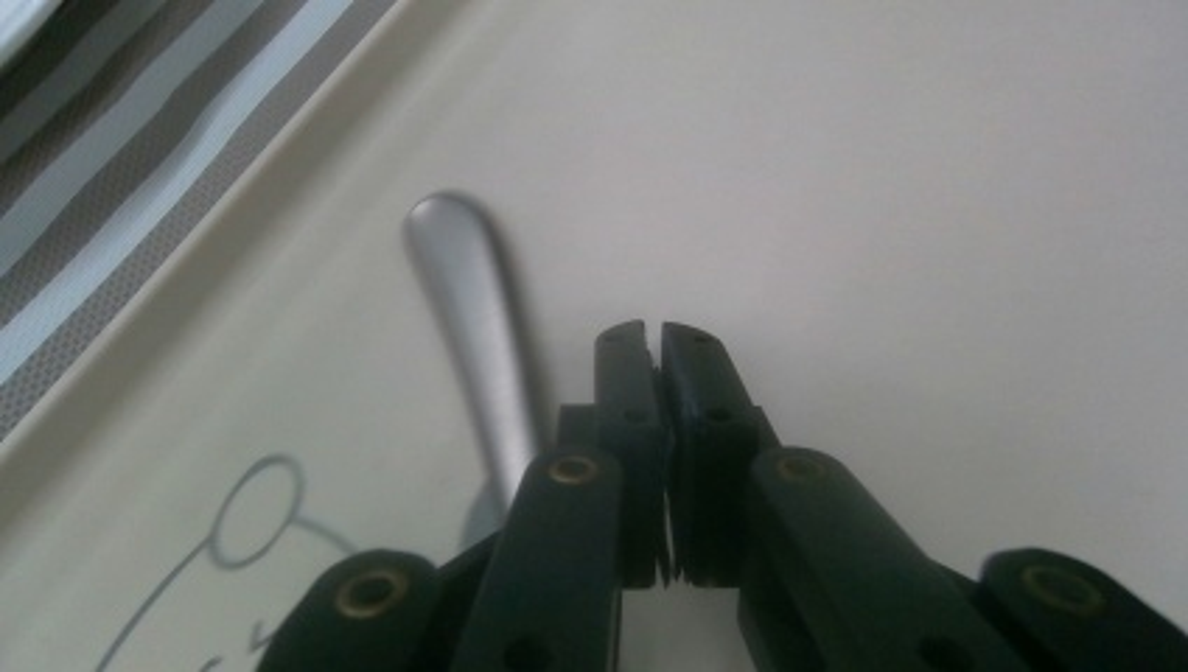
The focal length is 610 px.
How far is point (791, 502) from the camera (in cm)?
6.1
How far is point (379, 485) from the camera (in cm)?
11.6
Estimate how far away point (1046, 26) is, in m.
0.136
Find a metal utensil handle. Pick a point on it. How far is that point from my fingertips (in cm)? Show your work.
Where the fingertips would meet: at (646, 376), depth ≈ 11.4 cm
Metal utensil handle: at (474, 329), depth ≈ 12.3 cm
Ahead = object depth − fingertip depth = 12.3 − 11.4 = 0.9 cm
Right of the fingertips ≈ -3.4 cm
Down from the fingertips ≈ -0.9 cm
Total distance = √(ahead² + right² + down²) = √(0.9² + (-3.4)² + (-0.9)²) = 3.6 cm
